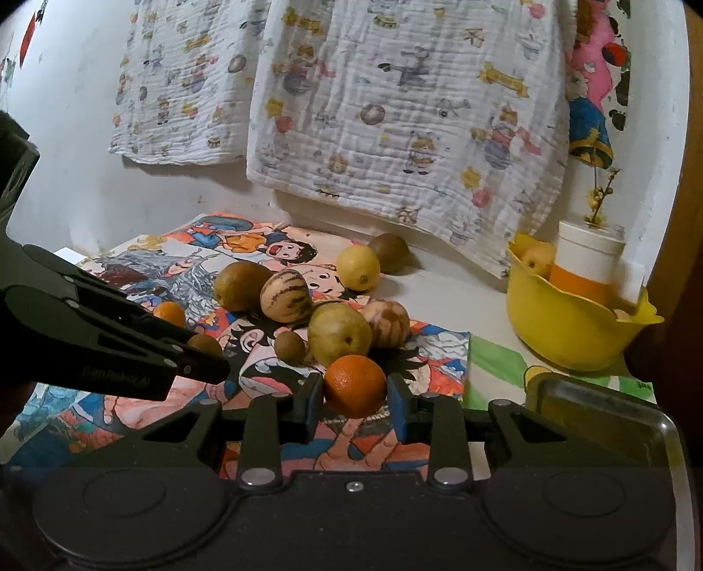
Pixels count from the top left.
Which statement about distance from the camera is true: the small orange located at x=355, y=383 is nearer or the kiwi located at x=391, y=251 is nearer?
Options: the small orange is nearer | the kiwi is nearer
the small orange is nearer
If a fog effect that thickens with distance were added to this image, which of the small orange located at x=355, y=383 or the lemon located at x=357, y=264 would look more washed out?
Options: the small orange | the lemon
the lemon
